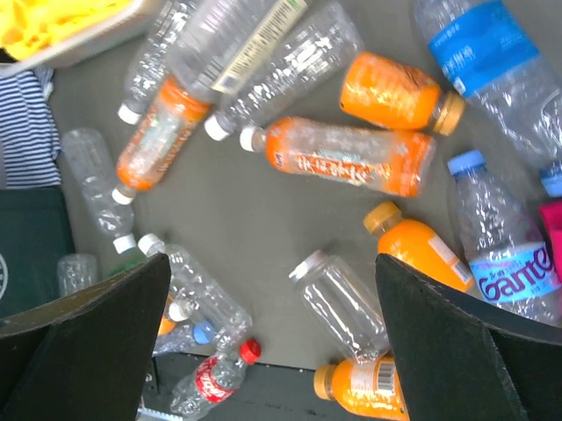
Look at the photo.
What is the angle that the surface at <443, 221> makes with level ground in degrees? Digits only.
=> 0
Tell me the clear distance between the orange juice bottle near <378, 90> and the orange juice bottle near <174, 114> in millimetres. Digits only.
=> 183
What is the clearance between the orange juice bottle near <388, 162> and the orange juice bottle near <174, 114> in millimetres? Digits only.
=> 67
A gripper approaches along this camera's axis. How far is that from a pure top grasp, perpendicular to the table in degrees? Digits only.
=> 27
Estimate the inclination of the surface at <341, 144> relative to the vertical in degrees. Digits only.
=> 71
